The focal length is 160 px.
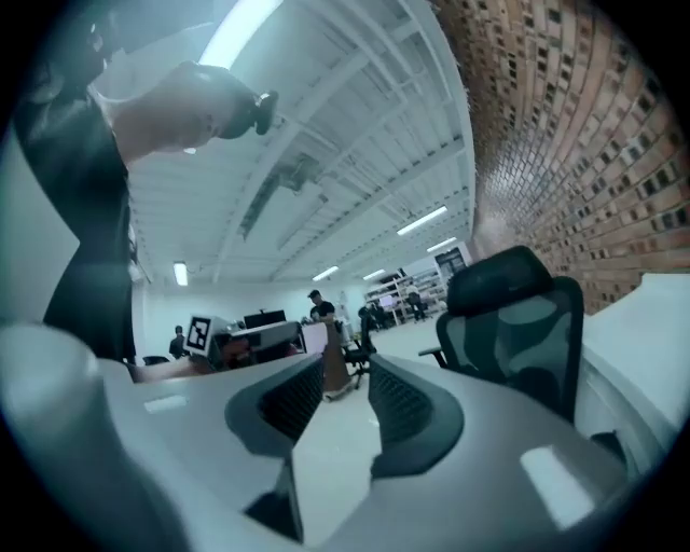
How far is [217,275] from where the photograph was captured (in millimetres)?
3219

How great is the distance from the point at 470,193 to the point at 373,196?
2.09m

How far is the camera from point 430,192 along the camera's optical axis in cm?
296.1

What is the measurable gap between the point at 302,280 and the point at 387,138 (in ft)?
14.83

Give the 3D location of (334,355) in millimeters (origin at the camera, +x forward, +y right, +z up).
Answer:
(1965, -166, -985)

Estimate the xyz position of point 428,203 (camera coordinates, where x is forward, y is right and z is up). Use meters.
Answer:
(3.356, 1.883, 1.757)

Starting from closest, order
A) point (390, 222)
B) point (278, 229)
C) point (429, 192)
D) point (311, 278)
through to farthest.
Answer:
point (278, 229) → point (429, 192) → point (390, 222) → point (311, 278)

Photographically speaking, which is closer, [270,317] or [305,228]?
[305,228]

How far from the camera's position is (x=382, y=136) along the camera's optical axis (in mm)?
1578

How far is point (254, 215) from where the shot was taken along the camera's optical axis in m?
2.10

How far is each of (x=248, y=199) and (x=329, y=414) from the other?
9.090ft

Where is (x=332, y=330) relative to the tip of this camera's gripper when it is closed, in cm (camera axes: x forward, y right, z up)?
(194.0, -18.9, -62.2)

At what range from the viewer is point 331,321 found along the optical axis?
2.15m

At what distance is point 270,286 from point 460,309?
15.901 feet

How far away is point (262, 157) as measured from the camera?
140.5 cm

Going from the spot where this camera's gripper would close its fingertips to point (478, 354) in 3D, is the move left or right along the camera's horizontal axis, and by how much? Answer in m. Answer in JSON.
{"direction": "right", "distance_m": 0.452}

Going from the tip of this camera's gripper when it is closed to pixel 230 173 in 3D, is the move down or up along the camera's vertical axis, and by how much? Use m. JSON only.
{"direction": "up", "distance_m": 1.269}

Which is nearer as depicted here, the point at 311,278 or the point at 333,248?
the point at 333,248

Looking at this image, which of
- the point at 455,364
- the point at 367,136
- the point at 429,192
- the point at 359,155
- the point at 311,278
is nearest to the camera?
the point at 455,364

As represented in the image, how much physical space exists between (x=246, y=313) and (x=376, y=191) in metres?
4.23

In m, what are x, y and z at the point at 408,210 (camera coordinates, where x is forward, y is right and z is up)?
(3.411, 1.373, 1.545)

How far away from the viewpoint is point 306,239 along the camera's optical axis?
3524 mm

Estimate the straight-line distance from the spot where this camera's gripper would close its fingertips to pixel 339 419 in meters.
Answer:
1.98

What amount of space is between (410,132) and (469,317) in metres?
2.28

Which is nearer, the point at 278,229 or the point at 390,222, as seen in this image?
the point at 278,229

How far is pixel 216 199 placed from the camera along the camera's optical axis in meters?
1.68

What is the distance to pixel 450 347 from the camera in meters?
0.53
